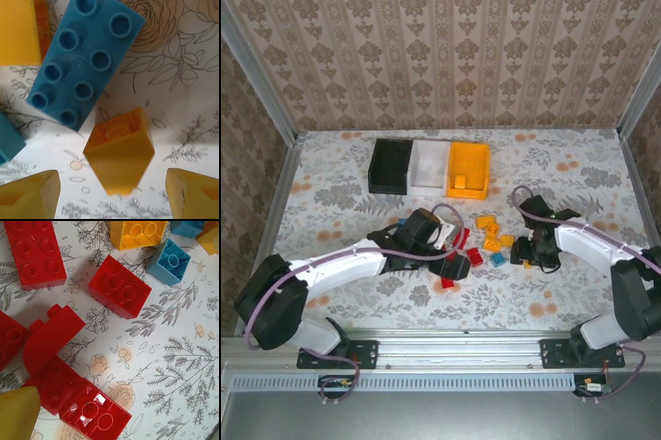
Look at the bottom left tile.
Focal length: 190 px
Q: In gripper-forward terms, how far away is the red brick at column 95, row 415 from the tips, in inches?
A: 1.1in.
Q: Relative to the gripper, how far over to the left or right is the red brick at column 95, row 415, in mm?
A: 26mm to the left.
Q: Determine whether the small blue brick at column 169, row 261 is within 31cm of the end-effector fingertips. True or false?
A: True.
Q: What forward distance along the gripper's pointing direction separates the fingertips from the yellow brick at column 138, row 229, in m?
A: 0.117m.
